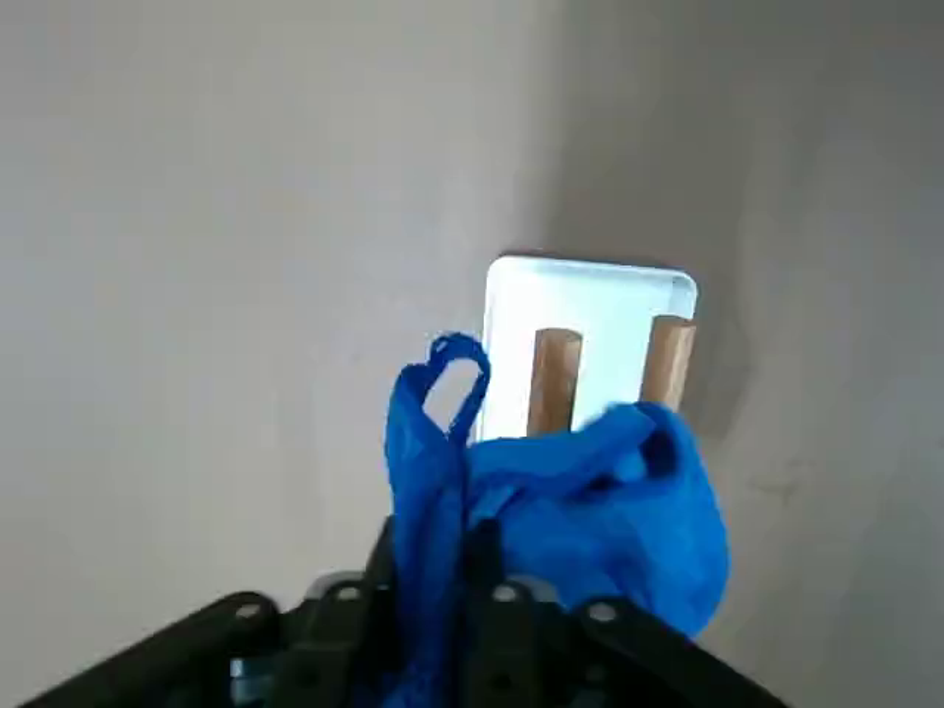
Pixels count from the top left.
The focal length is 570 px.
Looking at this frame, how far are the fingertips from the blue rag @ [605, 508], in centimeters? 4.5 centimeters
